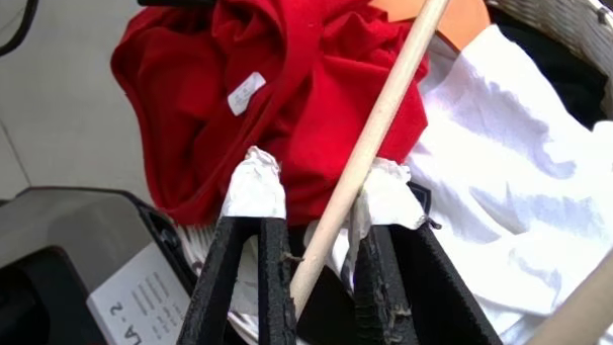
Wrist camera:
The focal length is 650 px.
When you look at this photo, can you tell me which of the two, the surface at (168, 110) or the surface at (506, 26), is positioned farther away from the camera that took it?
Options: the surface at (168, 110) | the surface at (506, 26)
the surface at (506, 26)
Guess how far the surface at (275, 8) is from the lens.
Options: 26.0 cm | 44.3 cm
44.3 cm
What's the depth of the surface at (148, 282) in this frame?
Options: 37.7 cm | 64.5 cm
64.5 cm
Compare the depth of the surface at (530, 151) and the surface at (46, 227). Which is farther?
Options: the surface at (46, 227) | the surface at (530, 151)
the surface at (46, 227)
How far away does the surface at (106, 264) sit from the point where this was shot?
Options: 24.8 cm | 66.8 cm | 40.7 cm
66.8 cm
What's the length of the vector from the surface at (46, 227) to the surface at (530, 151)?
Options: 50.6 cm | 36.1 cm
50.6 cm
